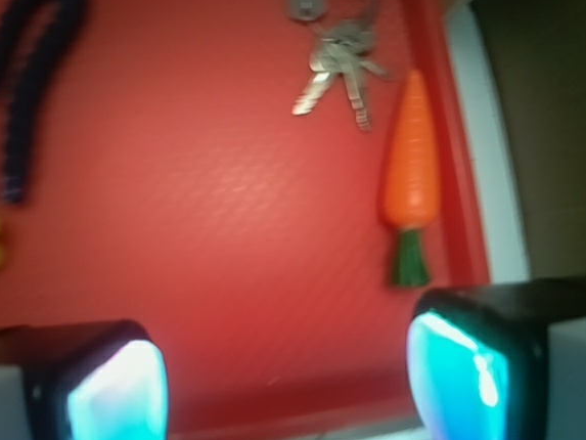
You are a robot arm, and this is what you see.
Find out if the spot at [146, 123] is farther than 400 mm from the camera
No.

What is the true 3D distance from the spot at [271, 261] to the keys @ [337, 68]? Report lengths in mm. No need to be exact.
129

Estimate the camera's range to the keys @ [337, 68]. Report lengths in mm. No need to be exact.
213

